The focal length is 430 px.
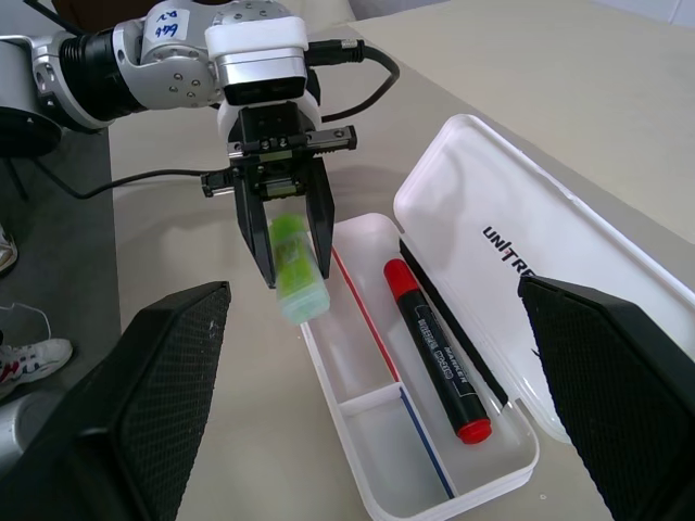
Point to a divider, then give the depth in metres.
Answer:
(375, 402), 0.245 metres

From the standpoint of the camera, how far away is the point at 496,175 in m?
0.257

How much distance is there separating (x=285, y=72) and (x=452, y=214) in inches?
5.30

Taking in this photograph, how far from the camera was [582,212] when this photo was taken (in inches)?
8.39

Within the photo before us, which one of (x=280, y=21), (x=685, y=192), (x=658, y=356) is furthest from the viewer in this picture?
(x=685, y=192)

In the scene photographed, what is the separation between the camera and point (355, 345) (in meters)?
0.274

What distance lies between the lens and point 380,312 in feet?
0.958

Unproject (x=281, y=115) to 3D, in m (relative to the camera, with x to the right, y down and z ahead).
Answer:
(-0.035, -0.083, 0.246)

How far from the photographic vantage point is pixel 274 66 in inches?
8.60

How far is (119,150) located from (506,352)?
0.418 metres

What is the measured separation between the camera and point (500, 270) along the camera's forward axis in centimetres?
24.7

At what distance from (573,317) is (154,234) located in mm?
342

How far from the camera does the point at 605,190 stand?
38.9 cm

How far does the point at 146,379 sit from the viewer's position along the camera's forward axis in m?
0.061

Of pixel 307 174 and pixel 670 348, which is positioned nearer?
pixel 670 348

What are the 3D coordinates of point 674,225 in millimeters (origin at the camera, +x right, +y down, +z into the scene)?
(277, -29, 352)

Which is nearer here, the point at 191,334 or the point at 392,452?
the point at 191,334

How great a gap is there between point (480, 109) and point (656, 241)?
0.784ft
